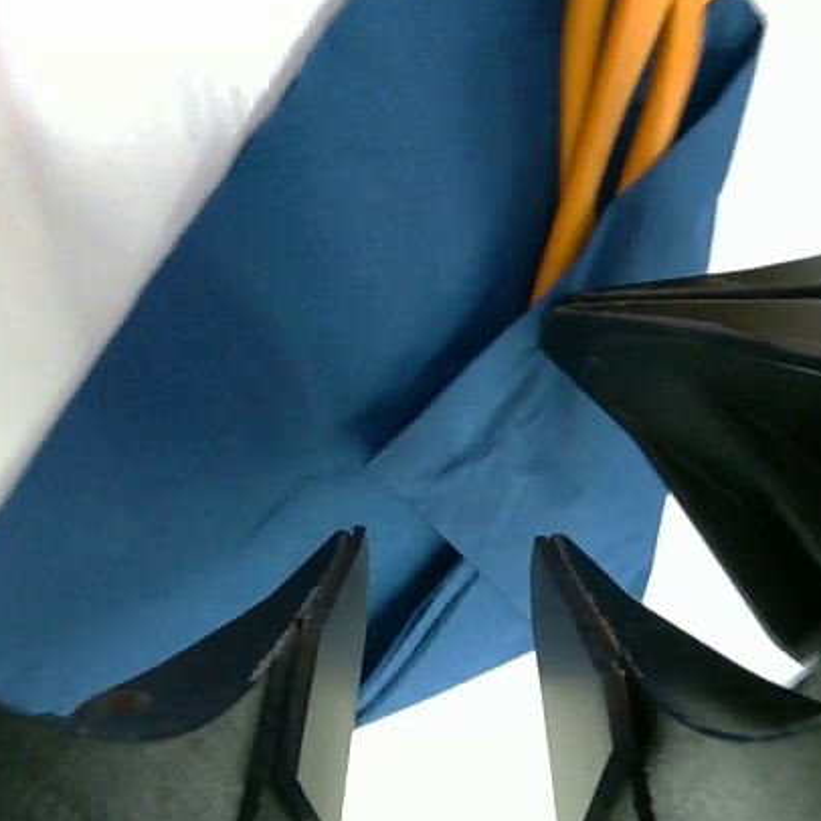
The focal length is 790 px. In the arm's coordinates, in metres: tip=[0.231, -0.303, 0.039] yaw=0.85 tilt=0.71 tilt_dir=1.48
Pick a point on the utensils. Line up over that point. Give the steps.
Utensils: at (615, 94)
Spot straight below the gripper: (366, 481)
Offset right in the image ~ 0.049 m
Offset up in the image ~ 0.074 m
Image right, in the arm's axes = (cos(yaw), sin(yaw)) = (cos(0.85), sin(0.85)) = (0.660, 0.751)
Image up, in the arm's axes = (-sin(yaw), cos(yaw)) = (-0.751, 0.660)
Move = offset right * image right + offset up * image up = 0.049 * (0.660, 0.751) + 0.074 * (-0.751, 0.660) = (-0.023, 0.086) m
Goal = tip + move = (0.231, -0.303) + (-0.023, 0.086) = (0.208, -0.217) m
Distance to move = sqrt((-0.023)**2 + 0.086**2) = 0.089 m
Lined up already (within 0.02 m)? 0.089 >= 0.02, so no
